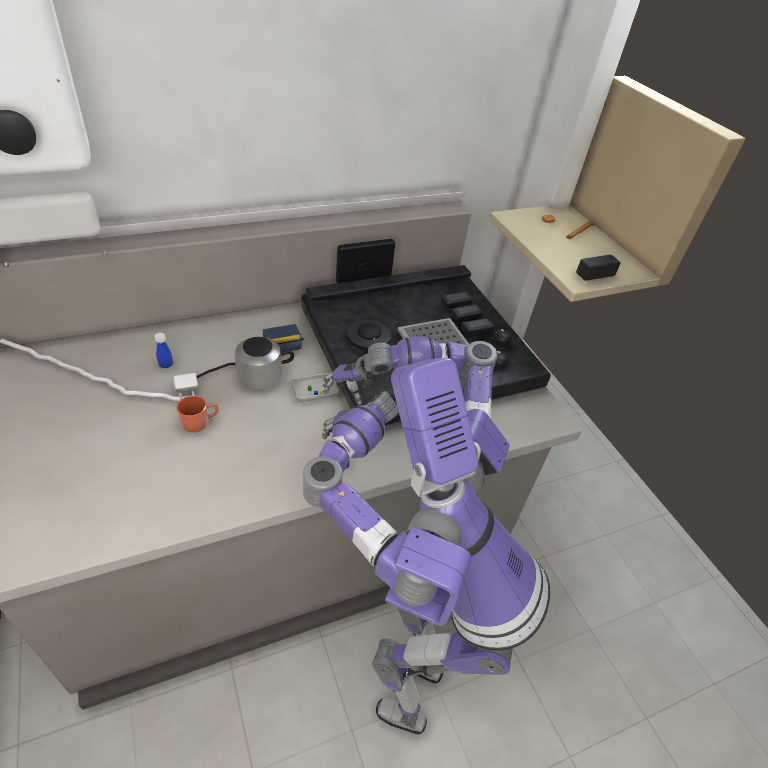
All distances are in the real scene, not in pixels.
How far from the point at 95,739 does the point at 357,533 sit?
56.71 inches

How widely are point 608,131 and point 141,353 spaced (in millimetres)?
1917

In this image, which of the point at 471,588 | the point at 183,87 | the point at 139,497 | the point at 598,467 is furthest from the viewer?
the point at 598,467

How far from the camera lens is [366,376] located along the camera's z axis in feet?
5.50

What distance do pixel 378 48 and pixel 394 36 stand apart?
66 mm

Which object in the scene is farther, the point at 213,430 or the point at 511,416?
the point at 511,416

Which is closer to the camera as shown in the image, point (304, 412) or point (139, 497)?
point (139, 497)

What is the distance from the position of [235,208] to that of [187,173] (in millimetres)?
212

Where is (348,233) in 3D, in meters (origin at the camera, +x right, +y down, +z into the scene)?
(-0.138, -0.586, 2.246)

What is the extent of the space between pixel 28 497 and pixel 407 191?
1738 mm

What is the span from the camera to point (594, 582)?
2.55 metres

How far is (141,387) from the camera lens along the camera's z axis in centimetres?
196.2

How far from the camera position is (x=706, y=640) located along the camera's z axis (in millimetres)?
2407

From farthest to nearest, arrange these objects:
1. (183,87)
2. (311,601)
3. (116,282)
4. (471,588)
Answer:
(311,601) → (116,282) → (183,87) → (471,588)

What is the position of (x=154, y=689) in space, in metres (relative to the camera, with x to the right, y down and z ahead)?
(-0.824, 1.097, 2.072)

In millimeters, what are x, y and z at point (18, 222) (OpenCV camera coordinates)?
(-1051, -464, 1660)

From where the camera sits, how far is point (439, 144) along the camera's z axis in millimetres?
2291

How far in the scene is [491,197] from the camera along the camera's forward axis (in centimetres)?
256.9

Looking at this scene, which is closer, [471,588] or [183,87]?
[471,588]

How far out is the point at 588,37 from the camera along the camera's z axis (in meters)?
2.04

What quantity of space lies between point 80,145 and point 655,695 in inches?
107.72

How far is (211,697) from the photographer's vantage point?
207.2 centimetres

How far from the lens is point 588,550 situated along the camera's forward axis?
2660 millimetres
